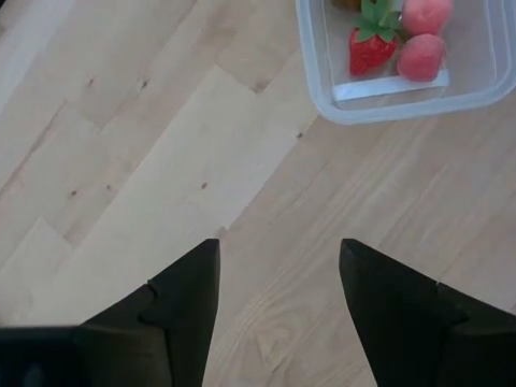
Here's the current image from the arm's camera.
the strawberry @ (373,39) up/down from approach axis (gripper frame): up: 75 mm
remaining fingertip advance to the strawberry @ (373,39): 157 mm
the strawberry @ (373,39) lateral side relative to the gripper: right
